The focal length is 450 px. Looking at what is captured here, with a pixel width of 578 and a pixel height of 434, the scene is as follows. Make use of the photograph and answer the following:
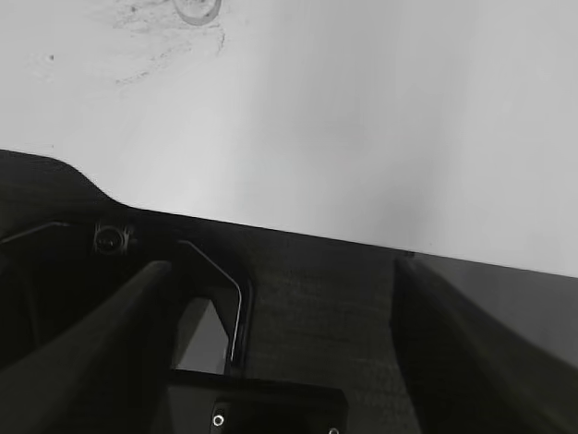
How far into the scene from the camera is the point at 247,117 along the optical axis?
30.3 cm

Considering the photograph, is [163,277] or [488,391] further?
[163,277]

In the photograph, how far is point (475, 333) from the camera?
0.083m

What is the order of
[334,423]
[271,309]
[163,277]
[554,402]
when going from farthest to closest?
1. [271,309]
2. [334,423]
3. [163,277]
4. [554,402]

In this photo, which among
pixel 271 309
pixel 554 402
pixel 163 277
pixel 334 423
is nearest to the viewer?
pixel 554 402

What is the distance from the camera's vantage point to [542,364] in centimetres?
7.3

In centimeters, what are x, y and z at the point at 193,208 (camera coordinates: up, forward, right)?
(0.6, 30.6, -6.5)

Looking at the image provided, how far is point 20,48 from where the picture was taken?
0.295 meters

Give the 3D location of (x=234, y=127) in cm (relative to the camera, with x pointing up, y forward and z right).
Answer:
(6.0, 30.4, -3.6)

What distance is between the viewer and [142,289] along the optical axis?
0.101 meters

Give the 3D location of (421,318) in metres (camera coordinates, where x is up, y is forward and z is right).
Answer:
(-0.022, 0.099, 0.029)

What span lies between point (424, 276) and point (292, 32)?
23.9 cm

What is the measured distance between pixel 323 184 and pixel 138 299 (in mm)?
222

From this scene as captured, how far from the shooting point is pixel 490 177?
310mm

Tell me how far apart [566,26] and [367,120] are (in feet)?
0.490

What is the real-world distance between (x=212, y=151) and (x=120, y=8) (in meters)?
0.110

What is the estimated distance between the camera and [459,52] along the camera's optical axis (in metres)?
0.303

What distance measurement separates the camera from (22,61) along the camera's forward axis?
0.296 m

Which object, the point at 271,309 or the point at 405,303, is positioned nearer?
the point at 405,303

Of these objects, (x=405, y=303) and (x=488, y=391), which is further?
(x=405, y=303)

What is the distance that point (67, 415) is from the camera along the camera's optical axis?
0.064 m

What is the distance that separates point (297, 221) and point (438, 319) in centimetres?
22.1

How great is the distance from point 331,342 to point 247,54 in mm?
941
